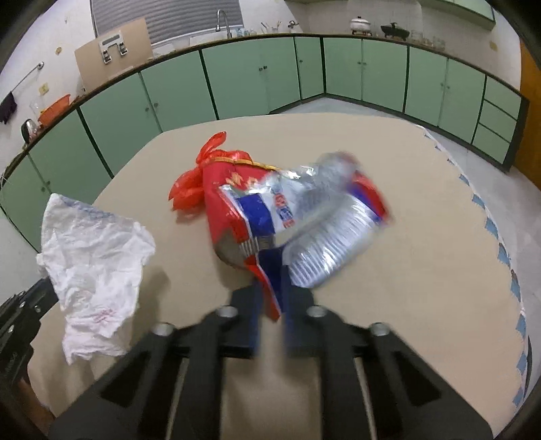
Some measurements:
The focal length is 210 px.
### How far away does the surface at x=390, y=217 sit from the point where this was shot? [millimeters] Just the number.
160

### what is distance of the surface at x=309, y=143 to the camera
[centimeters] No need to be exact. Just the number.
26

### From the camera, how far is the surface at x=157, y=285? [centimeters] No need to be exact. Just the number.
14

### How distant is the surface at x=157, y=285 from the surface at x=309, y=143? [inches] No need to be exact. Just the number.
9

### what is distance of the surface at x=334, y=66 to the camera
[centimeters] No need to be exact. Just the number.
165

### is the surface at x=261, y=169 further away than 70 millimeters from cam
Yes.

